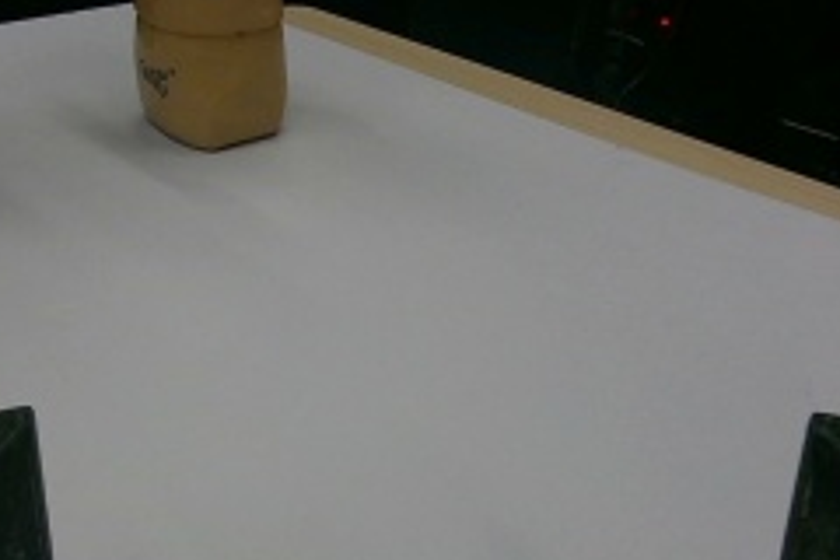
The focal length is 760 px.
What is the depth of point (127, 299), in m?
0.286
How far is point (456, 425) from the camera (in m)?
0.240
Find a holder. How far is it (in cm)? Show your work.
Location: (211, 54)
Endpoints: (138, 61), (285, 54)
Apparent size = √((285 − 138)² + (61 − 54)²) = 147 px
True size ≈ 7.3 cm
Distance from the camera = focal length × true size ÷ apparent size = 760 × 7.3 ÷ 147 = 37.7 cm
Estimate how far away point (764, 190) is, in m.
0.392
